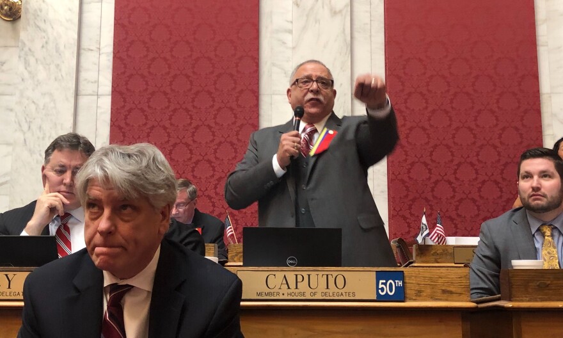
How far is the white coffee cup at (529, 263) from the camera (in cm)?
252.1
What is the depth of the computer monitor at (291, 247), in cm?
237.9
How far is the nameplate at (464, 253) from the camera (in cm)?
439.8
